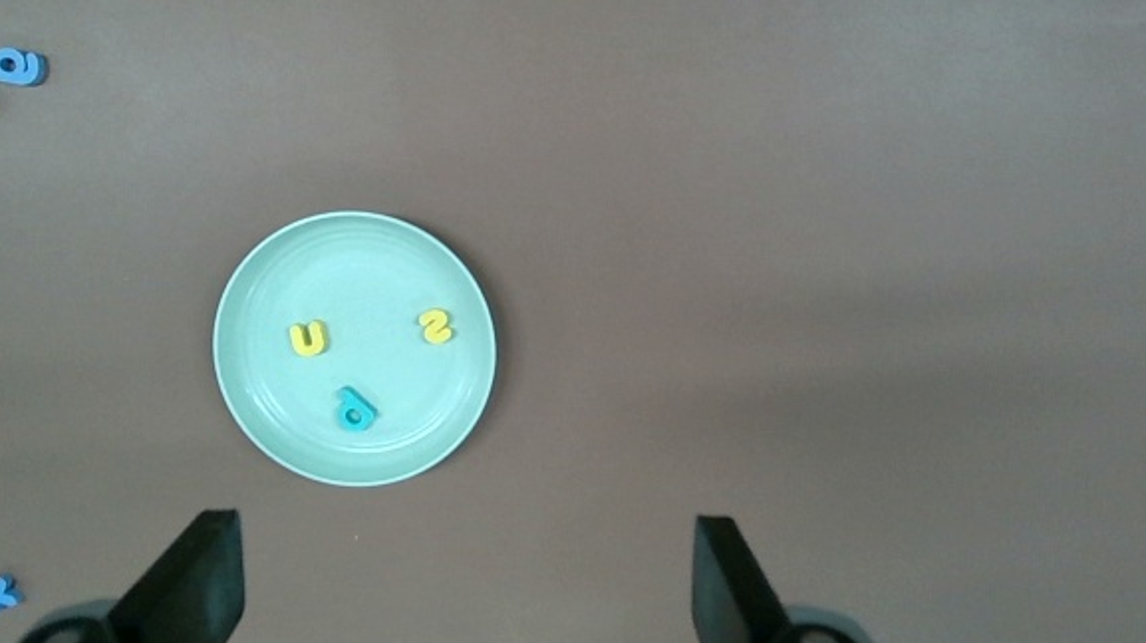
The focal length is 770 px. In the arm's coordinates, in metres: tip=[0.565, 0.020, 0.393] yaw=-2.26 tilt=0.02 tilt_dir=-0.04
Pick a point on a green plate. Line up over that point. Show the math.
Green plate: at (253, 300)
Spot straight below the gripper: (513, 282)
Gap right in the picture ≈ -0.185 m
Gap up in the picture ≈ -0.008 m
Picture right, in the arm's axes = (cos(yaw), sin(yaw)) = (cos(-2.26), sin(-2.26)) = (-0.636, -0.772)
Picture up, in the arm's axes = (-sin(yaw), cos(yaw)) = (0.772, -0.636)
Move = gap right × picture right + gap up × picture up = -0.185 × (-0.636, -0.772) + (-0.008) × (0.772, -0.636) = (0.111, 0.148) m
Target = tip + move = (0.565, 0.020) + (0.111, 0.148) = (0.676, 0.168) m
Length of the move = √(0.111² + 0.148²) = 0.185 m
Lined up before moving (within 0.02 m)? 0.185 ≥ 0.02, so no
